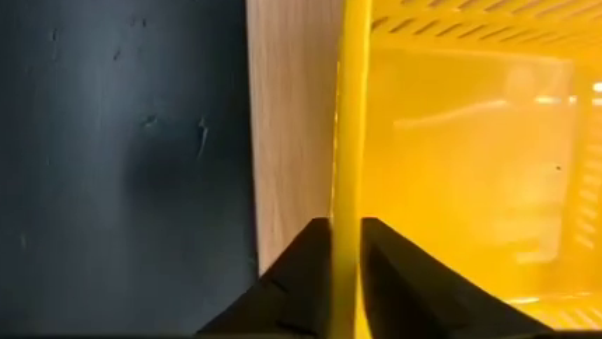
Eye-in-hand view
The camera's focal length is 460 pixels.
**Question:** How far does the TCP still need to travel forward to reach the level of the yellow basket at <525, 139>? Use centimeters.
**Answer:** approximately 9.6 centimeters

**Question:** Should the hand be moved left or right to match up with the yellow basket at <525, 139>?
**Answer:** right

